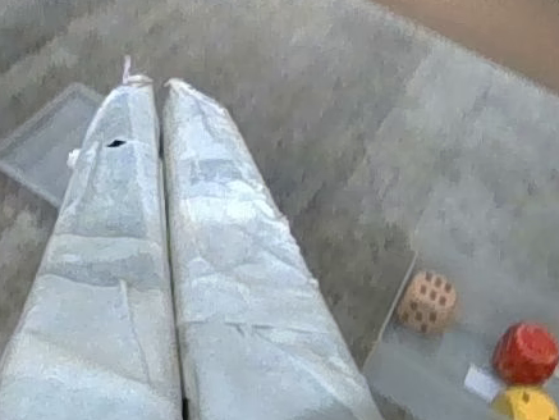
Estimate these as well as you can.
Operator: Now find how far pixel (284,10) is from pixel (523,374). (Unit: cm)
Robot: 64.8
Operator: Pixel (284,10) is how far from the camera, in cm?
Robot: 133.1
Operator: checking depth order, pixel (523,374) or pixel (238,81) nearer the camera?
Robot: pixel (523,374)
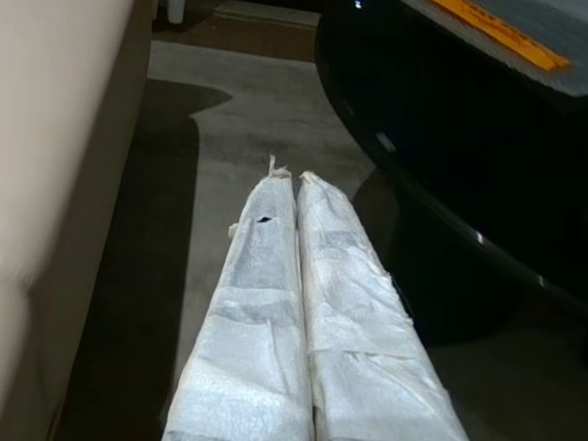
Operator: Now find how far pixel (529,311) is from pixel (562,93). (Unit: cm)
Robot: 46.1
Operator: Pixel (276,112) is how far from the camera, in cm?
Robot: 146.5
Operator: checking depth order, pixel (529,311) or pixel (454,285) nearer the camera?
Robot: pixel (454,285)
